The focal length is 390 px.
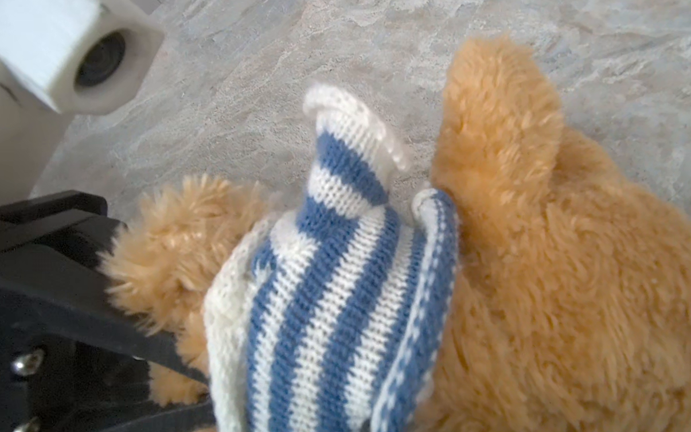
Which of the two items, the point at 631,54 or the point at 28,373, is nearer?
the point at 28,373

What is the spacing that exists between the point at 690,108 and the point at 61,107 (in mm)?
338

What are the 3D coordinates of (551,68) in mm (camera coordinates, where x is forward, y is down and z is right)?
(292, -108, 163)

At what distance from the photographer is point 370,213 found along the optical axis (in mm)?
104

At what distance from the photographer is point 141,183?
404 mm

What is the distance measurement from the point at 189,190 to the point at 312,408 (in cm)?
6.4

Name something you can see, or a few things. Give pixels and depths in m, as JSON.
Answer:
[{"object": "tabletop", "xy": [684, 27], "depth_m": 0.267}, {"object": "striped shirt", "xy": [326, 326], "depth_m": 0.090}, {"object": "teddy bear", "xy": [593, 326], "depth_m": 0.102}]

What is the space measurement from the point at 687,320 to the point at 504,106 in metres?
0.077

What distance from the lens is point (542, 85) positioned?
0.121m

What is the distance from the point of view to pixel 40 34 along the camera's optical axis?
10.0cm

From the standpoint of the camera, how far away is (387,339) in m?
0.087

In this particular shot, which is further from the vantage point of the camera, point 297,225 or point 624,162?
point 624,162

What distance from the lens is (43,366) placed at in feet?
0.390

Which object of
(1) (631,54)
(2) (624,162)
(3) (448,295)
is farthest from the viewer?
(1) (631,54)

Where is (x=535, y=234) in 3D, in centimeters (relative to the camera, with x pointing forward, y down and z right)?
(11.1, 0.6, 5.7)

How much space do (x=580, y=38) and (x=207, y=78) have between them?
14.43 inches

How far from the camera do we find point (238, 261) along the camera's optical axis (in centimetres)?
10.4

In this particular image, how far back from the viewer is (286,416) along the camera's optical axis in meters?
0.091
